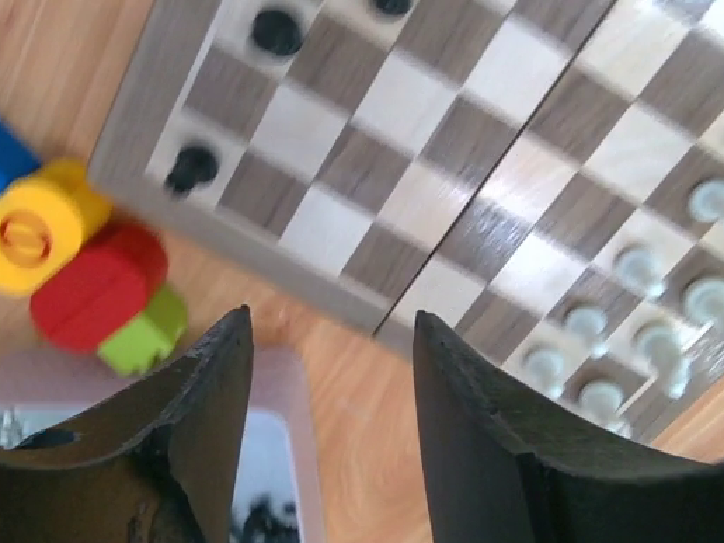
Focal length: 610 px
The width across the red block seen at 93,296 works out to 36mm.
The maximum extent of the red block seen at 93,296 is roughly 69mm.
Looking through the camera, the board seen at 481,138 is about 235mm away.
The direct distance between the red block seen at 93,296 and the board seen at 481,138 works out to 182mm.
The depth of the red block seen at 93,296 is 273mm.
